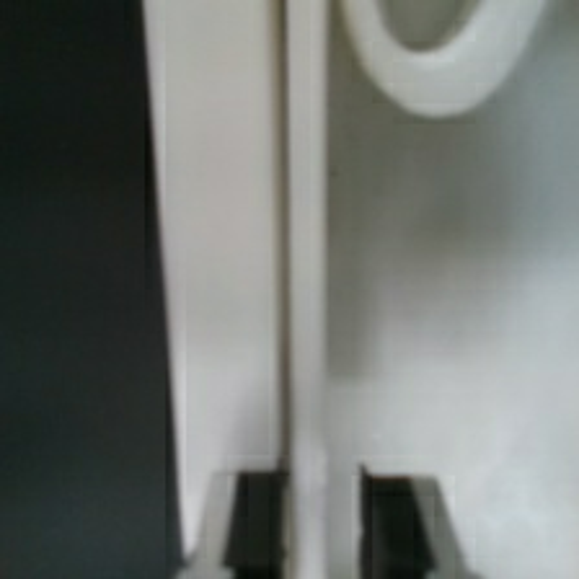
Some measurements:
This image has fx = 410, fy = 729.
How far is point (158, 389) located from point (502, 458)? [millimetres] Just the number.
90
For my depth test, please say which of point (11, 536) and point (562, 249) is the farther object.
point (11, 536)
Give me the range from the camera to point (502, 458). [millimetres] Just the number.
106
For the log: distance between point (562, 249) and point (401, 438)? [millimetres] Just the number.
45
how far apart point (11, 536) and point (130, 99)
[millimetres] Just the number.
83
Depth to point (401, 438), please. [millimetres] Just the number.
107
